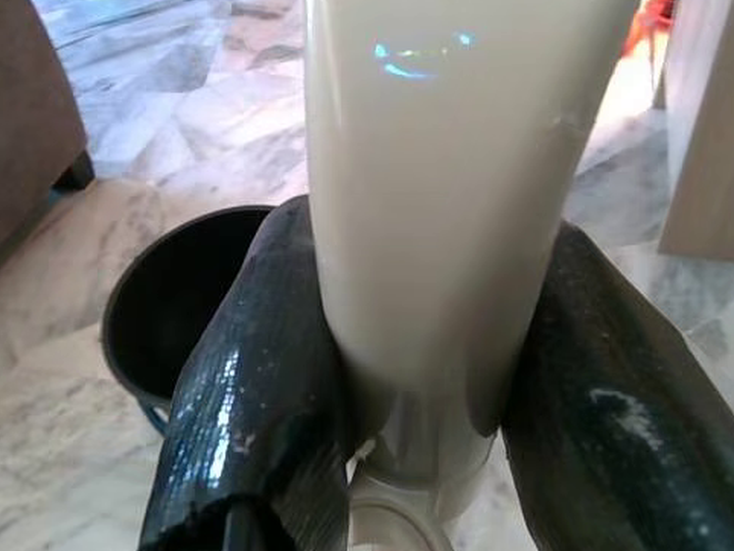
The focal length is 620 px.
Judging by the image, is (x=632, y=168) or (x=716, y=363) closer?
(x=716, y=363)

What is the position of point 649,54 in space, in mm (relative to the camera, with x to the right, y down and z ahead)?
(613, -482, 1337)

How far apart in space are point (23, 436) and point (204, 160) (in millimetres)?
662

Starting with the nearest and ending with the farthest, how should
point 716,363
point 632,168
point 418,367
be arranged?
point 418,367 < point 716,363 < point 632,168

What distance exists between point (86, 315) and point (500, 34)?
1.145 metres

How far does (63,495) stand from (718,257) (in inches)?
40.51

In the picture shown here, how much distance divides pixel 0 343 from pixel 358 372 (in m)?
1.210

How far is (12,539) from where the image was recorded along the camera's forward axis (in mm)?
850

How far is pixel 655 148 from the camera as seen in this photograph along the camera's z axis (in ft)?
3.763

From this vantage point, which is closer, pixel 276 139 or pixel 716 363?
pixel 716 363

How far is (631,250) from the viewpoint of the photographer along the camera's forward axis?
1.002 meters

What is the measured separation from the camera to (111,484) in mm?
878

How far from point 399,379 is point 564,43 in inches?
1.85

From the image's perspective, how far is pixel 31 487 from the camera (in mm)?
893

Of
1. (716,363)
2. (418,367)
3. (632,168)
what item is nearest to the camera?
(418,367)

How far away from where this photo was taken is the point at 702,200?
2.916 feet

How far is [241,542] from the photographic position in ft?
0.264

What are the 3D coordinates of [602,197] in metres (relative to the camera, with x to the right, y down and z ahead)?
(0.410, -0.138, 1.087)

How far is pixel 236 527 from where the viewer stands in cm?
8.0

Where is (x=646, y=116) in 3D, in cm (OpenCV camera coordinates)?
(54.6, -31.2, 121.2)

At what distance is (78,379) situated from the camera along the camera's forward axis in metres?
1.000

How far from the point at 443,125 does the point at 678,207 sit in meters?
0.940
